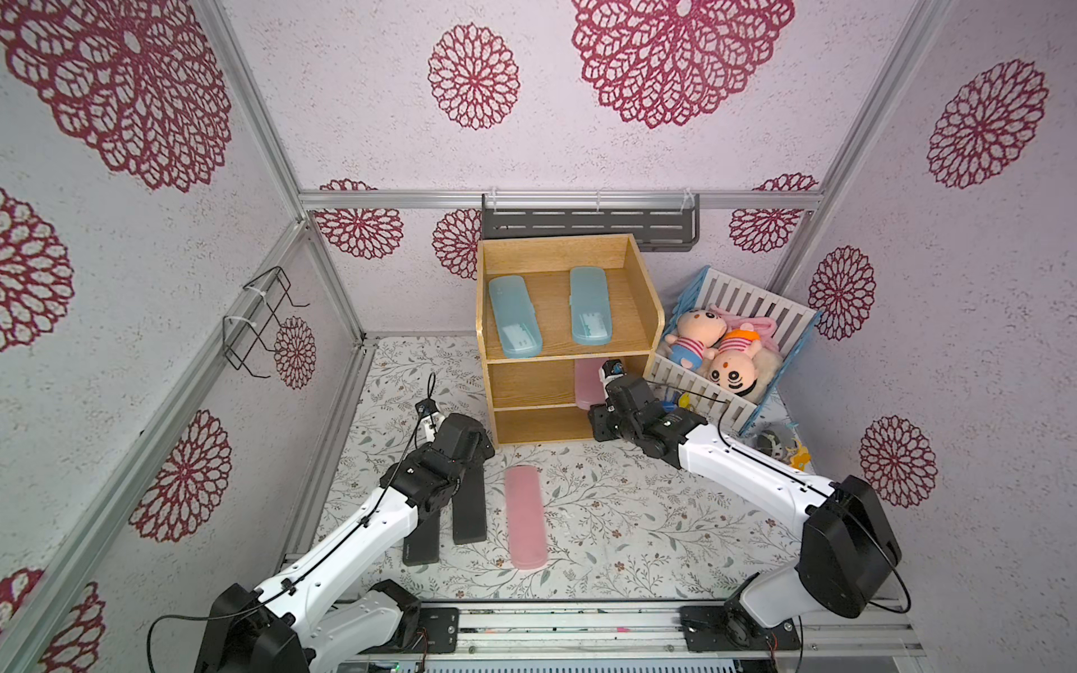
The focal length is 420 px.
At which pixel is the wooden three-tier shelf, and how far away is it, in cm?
(545, 307), 84.0 cm
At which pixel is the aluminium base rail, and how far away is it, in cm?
(547, 637), 75.2 cm
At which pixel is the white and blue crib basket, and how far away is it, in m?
(728, 344), 1.036 m
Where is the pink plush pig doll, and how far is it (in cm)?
(698, 330), 105.0 cm
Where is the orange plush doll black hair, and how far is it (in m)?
(739, 364), 0.985 m
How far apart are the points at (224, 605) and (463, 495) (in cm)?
52.7
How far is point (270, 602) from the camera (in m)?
0.41
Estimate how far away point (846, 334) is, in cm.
92.5
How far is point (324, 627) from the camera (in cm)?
51.7
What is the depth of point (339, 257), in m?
1.08
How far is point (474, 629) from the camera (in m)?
0.77
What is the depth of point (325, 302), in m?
1.14
